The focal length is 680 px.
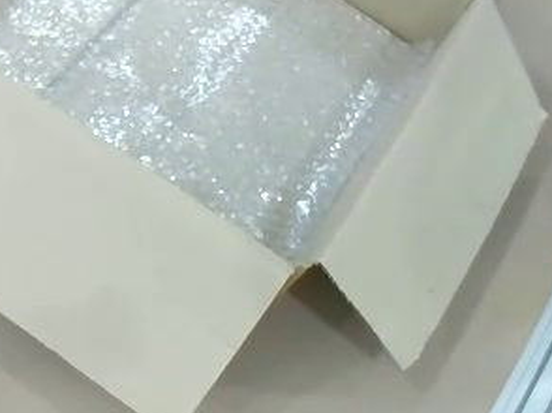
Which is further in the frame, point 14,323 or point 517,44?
point 517,44

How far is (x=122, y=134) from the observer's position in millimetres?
477

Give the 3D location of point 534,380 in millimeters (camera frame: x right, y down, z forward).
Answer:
(265, 170, 644)

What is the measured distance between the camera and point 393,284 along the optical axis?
40.9 cm

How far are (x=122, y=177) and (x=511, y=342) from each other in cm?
31.5

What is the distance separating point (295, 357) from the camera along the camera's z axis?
458 mm

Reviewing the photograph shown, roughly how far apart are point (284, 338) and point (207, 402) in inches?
2.71

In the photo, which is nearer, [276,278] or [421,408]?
[276,278]

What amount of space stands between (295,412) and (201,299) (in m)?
0.123

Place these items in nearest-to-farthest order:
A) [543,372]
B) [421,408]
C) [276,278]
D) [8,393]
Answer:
[276,278] < [8,393] < [421,408] < [543,372]

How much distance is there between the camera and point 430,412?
464 millimetres

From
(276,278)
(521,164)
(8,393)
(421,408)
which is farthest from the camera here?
(521,164)

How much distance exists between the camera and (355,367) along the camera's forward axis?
18.26 inches

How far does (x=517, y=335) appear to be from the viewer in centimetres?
49.7

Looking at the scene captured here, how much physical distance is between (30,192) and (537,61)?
451 mm

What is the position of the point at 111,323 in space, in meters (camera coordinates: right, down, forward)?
(-0.096, 0.068, 0.387)

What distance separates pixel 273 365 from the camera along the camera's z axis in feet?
1.488

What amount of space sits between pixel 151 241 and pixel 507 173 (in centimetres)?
27.0

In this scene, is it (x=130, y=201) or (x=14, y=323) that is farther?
(x=14, y=323)

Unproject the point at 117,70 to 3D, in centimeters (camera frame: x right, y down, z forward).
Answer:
(-11.7, -10.3, 49.4)

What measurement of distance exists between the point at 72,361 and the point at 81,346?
0.012 m

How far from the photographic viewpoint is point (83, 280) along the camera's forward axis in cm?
38.6

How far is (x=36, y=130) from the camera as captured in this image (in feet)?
1.240
